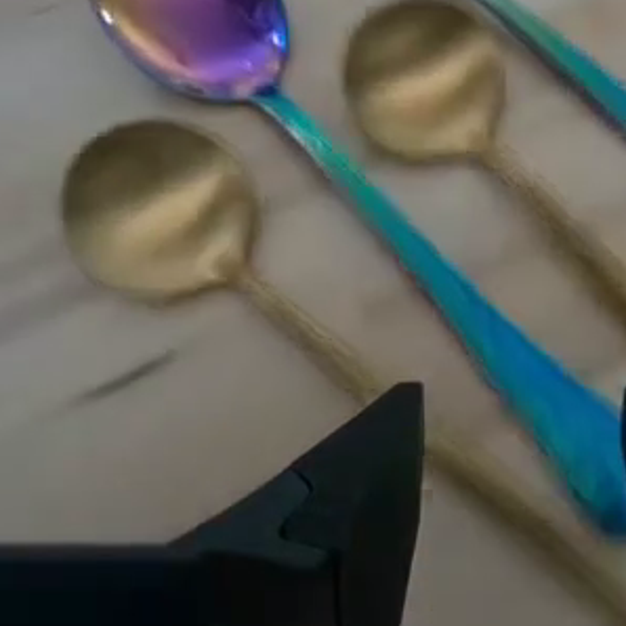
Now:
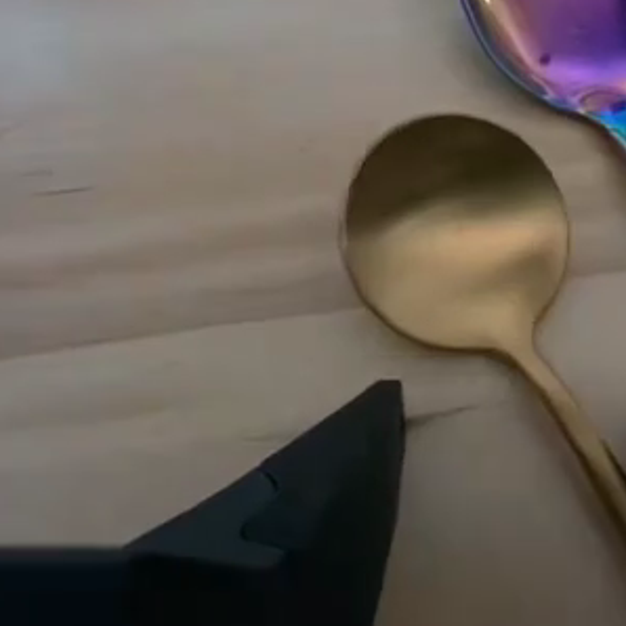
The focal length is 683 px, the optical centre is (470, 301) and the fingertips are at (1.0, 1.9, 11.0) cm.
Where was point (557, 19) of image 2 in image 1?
[181, 28]
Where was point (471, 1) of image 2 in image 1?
[109, 31]
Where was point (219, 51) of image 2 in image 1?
out of view
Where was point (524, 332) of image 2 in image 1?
[240, 266]
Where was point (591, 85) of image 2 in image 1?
[236, 74]
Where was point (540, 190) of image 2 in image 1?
[220, 161]
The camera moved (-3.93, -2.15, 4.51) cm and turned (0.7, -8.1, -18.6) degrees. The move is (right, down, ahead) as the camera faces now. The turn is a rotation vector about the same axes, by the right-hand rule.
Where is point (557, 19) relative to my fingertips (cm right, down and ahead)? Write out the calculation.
Match in image 1: (181, 28)
Lens distortion: small
Corrected for the turn = (181, 28) rotated by (-0.7, 8.1, 18.6) degrees = (383, -12)
Parallax in x = 383 - 557 = -174 px
Pixels from centre = 383 - 470 = -87 px
Depth = (focal length * move right - pixels from centre * move ahead) / parallax = (683 * (-3.93) - (-87) * 4.51) / (-174) = (-2684.19 - (-392.37)) / (-174) = -2291.82 / (-174) = 13.2 cm
Right of the camera = (x - centre x) * depth / focal length = (557 - 470) * 13.2 / 683 = 1.7 cm
Down from the camera = (y - centre y) * depth / focal length = (19 - 301) * 13.2 / 683 = -5.5 cm
Offset = (right, down, depth) - fingertips = (1.7, -5.5, 13.2) - (1.0, 1.9, 11.0) = (0.7, -7.4, 2.2) cm
Between the fingers? no
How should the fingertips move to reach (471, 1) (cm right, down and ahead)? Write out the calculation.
Match in image 1: (109, 31)
Lens distortion: small
Corrected for the turn = (109, 31) rotated by (-0.7, 8.1, 18.6) degrees = (320, -26)
Parallax in x = 320 - 471 = -151 px
Pixels from centre = 320 - 470 = -150 px
Depth = (focal length * move right - pixels from centre * move ahead) / parallax = (683 * (-3.93) - (-150) * 4.51) / (-151) = (-2684.19 - (-676.5)) / (-151) = -2007.69 / (-151) = 13.3 cm
Right of the camera = (x - centre x) * depth / focal length = (471 - 470) * 13.3 / 683 = 0.0 cm
Down from the camera = (y - centre y) * depth / focal length = (1 - 301) * 13.3 / 683 = -5.8 cm
Offset = (right, down, depth) - fingertips = (0.0, -5.8, 13.3) - (1.0, 1.9, 11.0) = (-1.0, -7.7, 2.3) cm
Between the fingers? no
